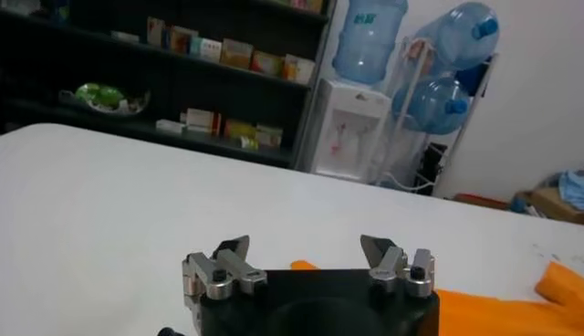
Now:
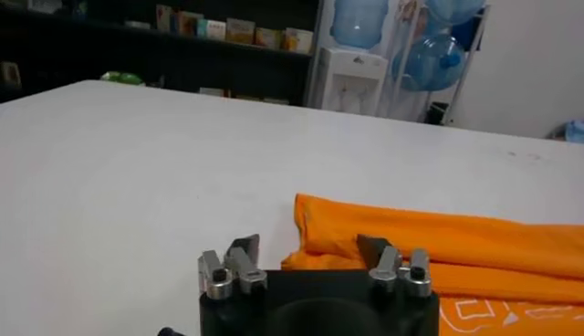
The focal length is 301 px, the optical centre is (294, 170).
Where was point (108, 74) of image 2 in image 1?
[86, 86]
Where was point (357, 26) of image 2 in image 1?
[361, 62]
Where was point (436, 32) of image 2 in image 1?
[440, 74]
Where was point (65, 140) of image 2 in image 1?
out of view
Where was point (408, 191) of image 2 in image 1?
out of view
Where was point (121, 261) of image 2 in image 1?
out of view
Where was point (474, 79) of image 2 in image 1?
[473, 123]
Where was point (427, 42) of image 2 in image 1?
[432, 85]
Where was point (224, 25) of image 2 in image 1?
[219, 45]
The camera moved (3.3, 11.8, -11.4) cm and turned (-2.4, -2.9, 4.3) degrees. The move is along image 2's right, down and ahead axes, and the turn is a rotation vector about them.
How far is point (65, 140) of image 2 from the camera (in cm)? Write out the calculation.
Match in image 1: out of view, so can't triangulate
Depth ≈ 36.2 cm
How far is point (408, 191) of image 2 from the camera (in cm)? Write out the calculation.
Match in image 1: out of view, so can't triangulate
Depth ≈ 36.4 cm
